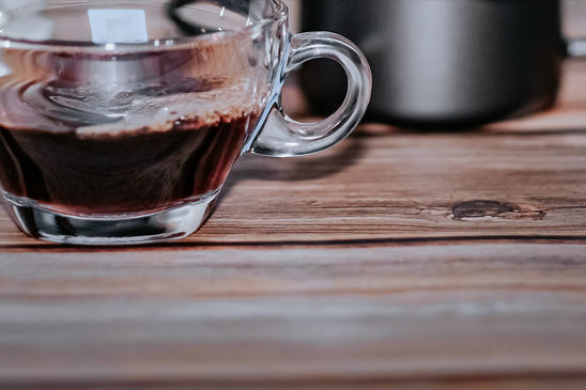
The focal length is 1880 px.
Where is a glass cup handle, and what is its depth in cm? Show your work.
Location: (332, 125)
Opposite edges: (282, 157), (351, 41)
Apparent span = √((351 − 282)² + (157 − 41)²) = 135 px
True span ≈ 3.6 cm
Distance from the camera = focal length × true span ÷ apparent span = 1880 × 3.6 ÷ 135 = 50.1 cm
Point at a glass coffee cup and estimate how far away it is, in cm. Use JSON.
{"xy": [128, 93], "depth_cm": 48.7}
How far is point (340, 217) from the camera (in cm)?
50.4
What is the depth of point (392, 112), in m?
0.557
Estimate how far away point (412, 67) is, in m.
0.548
